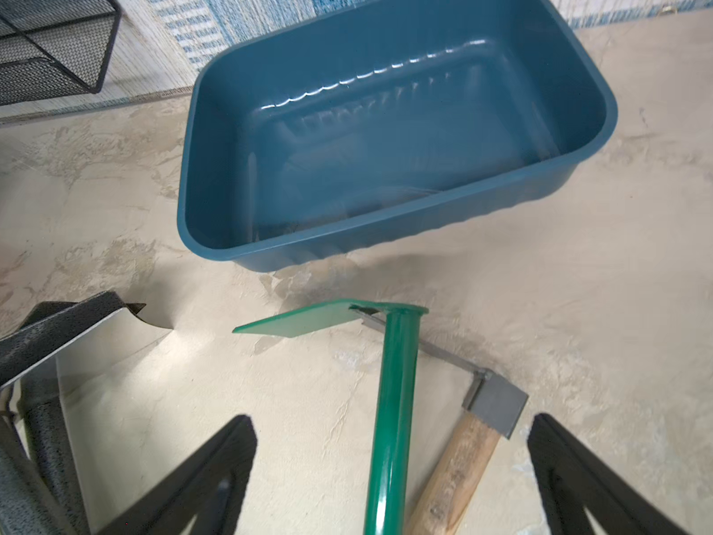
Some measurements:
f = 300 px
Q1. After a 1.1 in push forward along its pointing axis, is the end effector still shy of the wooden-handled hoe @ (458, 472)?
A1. yes

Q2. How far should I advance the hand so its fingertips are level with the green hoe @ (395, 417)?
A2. I'd say 2.5 in.

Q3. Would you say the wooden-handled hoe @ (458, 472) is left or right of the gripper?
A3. Hmm, right.

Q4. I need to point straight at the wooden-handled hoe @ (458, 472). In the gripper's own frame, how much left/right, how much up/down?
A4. It's 1.7 in to the right and 4.4 in down.

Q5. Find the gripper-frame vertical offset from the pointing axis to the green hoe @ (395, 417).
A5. For the arm to point straight at the green hoe @ (395, 417), its up/down shift in gripper coordinates is 2.9 in down.

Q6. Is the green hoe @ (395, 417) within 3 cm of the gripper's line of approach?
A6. no

